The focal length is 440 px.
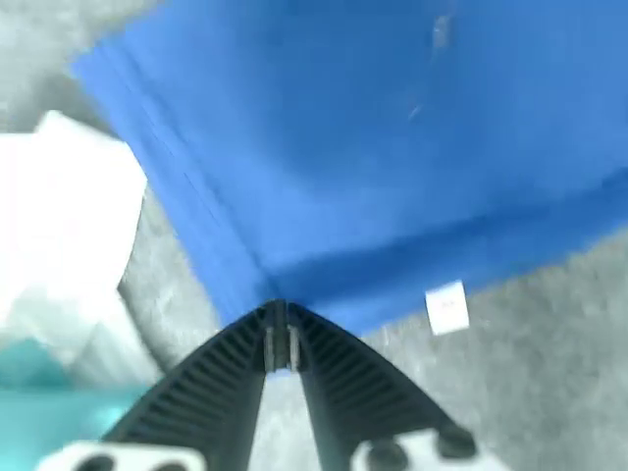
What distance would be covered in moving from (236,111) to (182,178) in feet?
0.11

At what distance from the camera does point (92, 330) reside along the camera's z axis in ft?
0.60

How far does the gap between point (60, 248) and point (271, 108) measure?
9.7cm

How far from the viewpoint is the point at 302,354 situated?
0.371 feet

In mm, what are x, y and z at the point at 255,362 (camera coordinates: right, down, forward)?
(-14, 30, 107)

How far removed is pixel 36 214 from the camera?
0.16 meters

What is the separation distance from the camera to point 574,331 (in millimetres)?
188

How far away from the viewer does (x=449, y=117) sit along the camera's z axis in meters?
0.16

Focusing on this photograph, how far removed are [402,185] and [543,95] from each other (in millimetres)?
58

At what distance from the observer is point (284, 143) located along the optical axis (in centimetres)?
16.7

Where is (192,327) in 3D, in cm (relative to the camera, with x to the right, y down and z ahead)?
(-5.1, 3.9, 19.2)

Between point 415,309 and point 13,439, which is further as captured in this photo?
point 415,309

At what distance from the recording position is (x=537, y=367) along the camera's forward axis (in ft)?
0.63

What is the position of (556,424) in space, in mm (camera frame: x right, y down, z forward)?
(111, 85, 202)

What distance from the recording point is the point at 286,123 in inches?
6.50

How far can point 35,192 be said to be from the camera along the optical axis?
0.533 feet

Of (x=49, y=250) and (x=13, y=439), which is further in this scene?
(x=49, y=250)

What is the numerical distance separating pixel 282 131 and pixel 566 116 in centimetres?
10.3

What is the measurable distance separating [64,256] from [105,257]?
15 mm

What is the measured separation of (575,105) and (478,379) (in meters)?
0.12
